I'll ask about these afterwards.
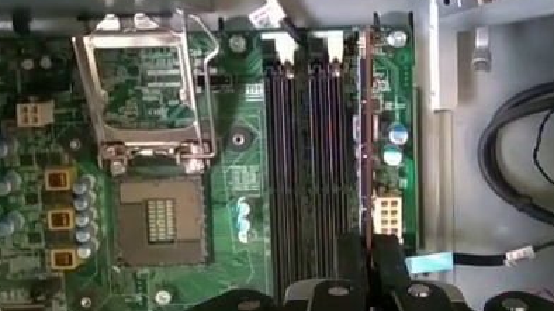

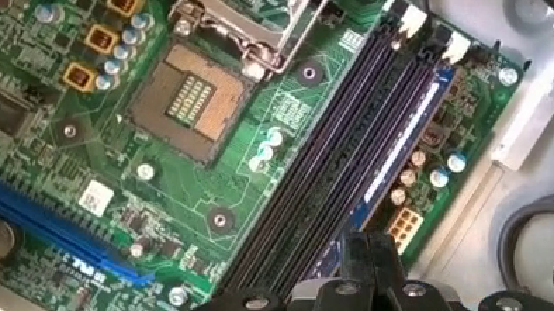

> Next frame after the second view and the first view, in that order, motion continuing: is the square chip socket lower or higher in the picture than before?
lower
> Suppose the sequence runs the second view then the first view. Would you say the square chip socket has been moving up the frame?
no
